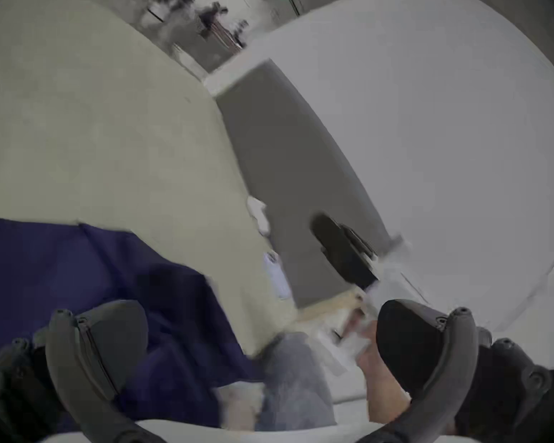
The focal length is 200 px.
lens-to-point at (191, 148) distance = 54 centimeters
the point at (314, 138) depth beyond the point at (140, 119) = 36 centimeters
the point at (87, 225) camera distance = 19 centimeters
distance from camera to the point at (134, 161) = 32 centimeters
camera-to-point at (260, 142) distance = 82 centimeters
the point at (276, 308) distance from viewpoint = 56 centimeters
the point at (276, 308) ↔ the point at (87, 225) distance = 51 centimeters
